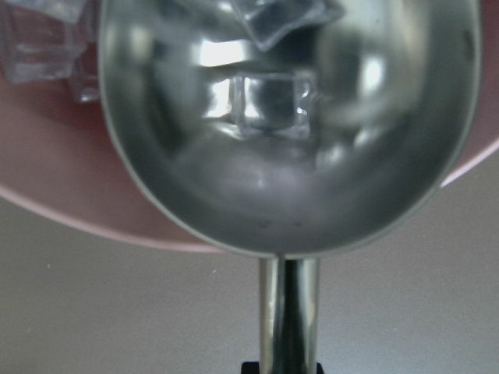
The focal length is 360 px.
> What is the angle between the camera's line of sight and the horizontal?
74 degrees
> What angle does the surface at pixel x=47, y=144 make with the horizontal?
69 degrees
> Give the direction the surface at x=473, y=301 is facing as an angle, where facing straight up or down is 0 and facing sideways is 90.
0 degrees
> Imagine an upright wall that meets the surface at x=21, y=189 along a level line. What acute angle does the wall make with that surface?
5 degrees
